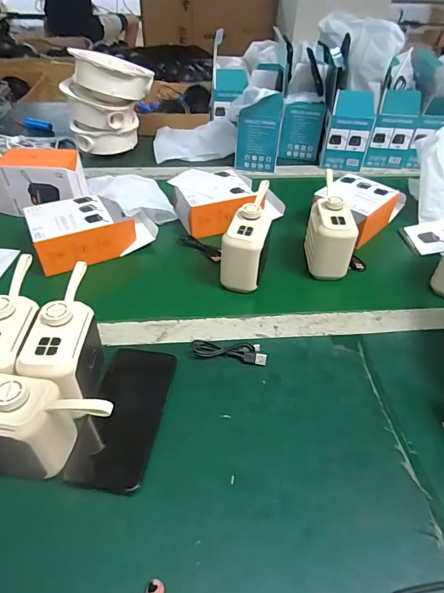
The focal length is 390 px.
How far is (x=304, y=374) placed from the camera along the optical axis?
1.446 ft

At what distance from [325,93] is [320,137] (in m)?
0.09

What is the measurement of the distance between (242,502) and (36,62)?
2028 millimetres

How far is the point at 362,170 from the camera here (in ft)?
2.81

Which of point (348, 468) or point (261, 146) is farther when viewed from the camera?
point (261, 146)

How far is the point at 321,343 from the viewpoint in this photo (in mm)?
485

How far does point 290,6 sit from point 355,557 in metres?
2.65

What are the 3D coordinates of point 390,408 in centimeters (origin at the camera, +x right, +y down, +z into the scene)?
(17.9, 11.9, 41.6)

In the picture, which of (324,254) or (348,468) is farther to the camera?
(324,254)

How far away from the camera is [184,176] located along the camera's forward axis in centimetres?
67.2

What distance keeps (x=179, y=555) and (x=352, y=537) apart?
139mm

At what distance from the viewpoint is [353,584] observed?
0.961ft

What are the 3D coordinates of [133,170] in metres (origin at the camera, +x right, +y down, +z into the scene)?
(-0.183, -0.260, 0.810)

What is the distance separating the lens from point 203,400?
41.8cm

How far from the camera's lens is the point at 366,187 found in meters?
0.67

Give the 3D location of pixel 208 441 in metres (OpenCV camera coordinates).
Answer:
(-0.013, 0.142, 0.385)

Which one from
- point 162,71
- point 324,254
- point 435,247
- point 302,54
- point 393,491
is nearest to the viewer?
point 393,491

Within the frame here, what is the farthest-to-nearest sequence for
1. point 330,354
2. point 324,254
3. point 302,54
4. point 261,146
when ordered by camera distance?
1. point 302,54
2. point 261,146
3. point 324,254
4. point 330,354

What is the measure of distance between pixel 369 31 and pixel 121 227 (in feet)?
1.93

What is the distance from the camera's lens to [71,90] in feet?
2.52

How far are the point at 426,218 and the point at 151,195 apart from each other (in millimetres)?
482

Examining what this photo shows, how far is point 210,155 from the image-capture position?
34.00 inches

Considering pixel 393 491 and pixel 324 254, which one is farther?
pixel 324 254
